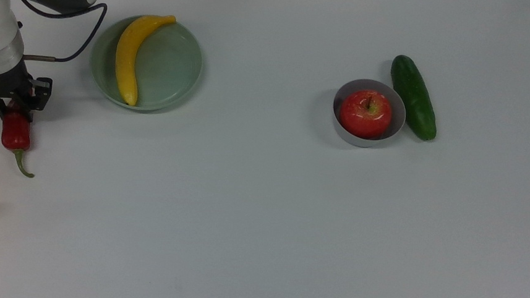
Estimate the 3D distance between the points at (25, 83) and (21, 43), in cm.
8.7
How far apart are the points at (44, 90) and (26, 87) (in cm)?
2.6
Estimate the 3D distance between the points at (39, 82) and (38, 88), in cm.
0.9
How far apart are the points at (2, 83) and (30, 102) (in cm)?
10.9
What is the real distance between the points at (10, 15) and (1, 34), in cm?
3.0
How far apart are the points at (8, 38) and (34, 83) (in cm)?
13.5
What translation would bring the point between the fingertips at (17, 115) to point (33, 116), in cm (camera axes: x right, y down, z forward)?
3.0, 0.3, -1.0
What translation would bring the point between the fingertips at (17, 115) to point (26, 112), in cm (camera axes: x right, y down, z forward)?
2.5, -0.2, -3.0
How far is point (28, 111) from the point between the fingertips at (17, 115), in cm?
4.0
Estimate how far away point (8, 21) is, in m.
0.692
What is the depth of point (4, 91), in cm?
78.7
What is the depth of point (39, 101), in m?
0.858
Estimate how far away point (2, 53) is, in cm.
70.8
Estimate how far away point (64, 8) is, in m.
0.693
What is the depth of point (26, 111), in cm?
88.8
